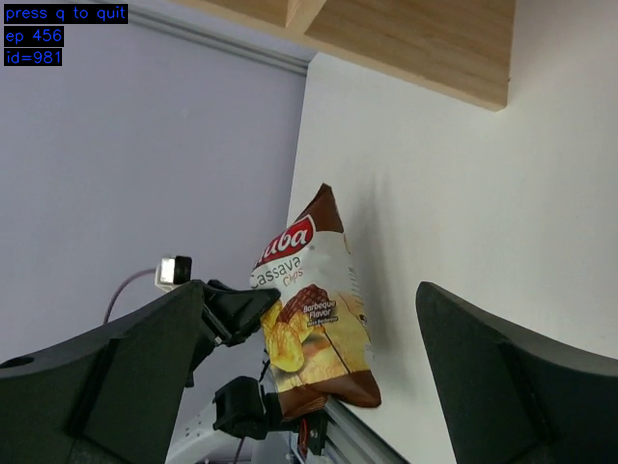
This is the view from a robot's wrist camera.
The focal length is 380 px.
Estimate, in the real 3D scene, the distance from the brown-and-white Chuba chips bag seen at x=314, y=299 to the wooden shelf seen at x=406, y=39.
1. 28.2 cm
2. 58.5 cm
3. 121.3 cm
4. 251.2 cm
1.
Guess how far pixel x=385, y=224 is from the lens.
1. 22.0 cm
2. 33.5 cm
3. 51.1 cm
3.
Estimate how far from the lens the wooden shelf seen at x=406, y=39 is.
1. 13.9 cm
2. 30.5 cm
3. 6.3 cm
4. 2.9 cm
2.
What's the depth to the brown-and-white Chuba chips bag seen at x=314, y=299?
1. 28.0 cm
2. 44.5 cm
2.
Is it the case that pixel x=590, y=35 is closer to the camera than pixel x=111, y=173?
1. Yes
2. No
1.
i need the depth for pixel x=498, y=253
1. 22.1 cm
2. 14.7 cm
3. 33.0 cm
3.
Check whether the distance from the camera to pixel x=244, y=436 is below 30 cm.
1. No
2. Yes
1.
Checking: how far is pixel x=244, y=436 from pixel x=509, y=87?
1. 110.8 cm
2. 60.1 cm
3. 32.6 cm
2.
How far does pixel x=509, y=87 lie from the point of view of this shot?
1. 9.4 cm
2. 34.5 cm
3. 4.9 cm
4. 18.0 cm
2.
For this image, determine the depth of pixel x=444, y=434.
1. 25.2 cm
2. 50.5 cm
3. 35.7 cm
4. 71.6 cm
3.
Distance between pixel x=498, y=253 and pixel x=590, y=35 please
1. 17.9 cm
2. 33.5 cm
1.
